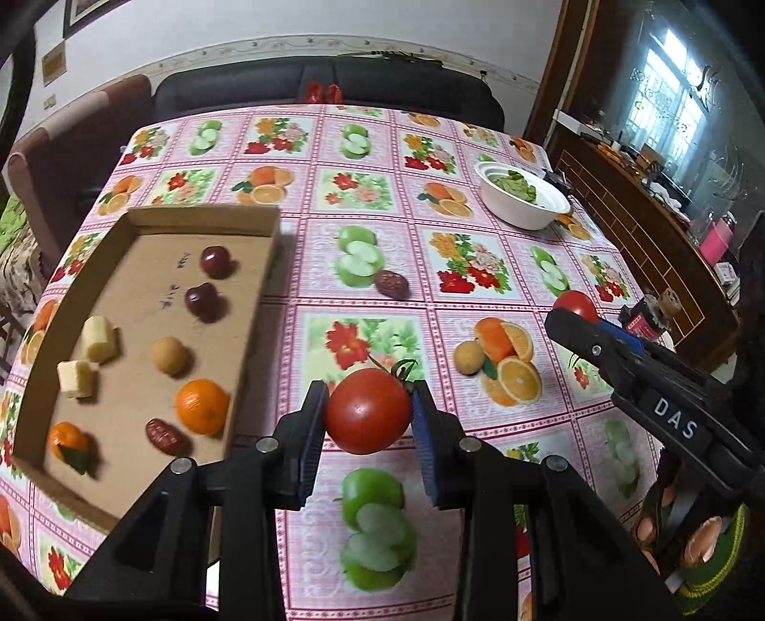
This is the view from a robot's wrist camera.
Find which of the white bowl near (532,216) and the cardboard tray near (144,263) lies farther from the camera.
The white bowl.
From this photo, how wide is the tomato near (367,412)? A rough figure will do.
Approx. 34mm.
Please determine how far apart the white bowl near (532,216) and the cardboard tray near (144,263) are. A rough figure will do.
Approx. 464mm.
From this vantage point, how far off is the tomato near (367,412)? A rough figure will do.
Approx. 99mm.
